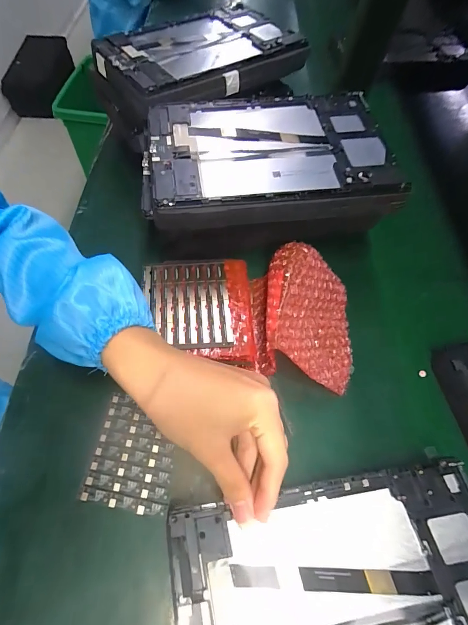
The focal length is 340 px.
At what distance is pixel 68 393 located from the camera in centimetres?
32.1

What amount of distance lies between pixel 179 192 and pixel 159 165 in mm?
42

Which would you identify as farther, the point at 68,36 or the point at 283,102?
the point at 68,36

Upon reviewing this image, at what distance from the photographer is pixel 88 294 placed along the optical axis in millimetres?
242

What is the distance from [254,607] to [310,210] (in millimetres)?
321

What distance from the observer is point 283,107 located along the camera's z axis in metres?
0.381

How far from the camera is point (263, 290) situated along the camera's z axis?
1.306ft

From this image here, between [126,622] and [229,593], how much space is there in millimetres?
83

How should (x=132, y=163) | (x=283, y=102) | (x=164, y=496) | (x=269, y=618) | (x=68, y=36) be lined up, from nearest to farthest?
1. (x=269, y=618)
2. (x=164, y=496)
3. (x=283, y=102)
4. (x=132, y=163)
5. (x=68, y=36)

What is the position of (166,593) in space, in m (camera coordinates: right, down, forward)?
(-0.054, 0.210, 0.253)

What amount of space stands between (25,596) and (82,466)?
97 millimetres

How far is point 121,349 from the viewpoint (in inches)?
9.49

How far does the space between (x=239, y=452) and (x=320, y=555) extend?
0.091 m

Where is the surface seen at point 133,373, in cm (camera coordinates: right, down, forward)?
(-7.5, 4.3, 23.4)

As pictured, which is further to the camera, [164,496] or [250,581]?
[164,496]

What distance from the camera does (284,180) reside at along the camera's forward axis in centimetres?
33.0

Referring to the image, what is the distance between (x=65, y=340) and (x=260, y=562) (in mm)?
220

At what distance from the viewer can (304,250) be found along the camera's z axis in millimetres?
344

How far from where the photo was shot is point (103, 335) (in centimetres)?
24.0

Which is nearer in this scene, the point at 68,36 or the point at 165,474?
the point at 165,474

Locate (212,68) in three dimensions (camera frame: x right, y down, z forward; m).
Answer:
(-0.031, -0.298, 0.402)

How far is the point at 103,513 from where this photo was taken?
274 mm

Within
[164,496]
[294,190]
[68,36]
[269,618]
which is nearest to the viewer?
[269,618]
